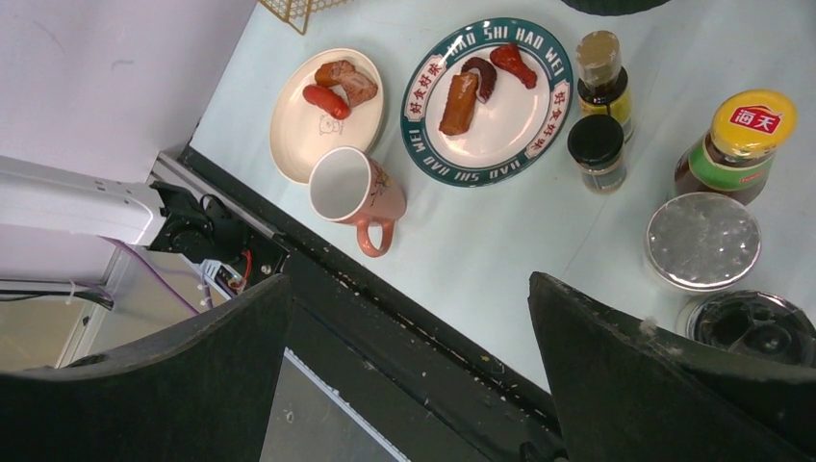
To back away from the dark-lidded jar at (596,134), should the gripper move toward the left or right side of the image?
Left
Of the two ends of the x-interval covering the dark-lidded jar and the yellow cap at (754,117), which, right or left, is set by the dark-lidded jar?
Left
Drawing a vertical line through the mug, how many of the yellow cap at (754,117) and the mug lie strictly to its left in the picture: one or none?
None
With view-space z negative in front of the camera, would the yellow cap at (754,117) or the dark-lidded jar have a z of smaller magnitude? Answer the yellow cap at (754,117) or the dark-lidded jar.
The yellow cap
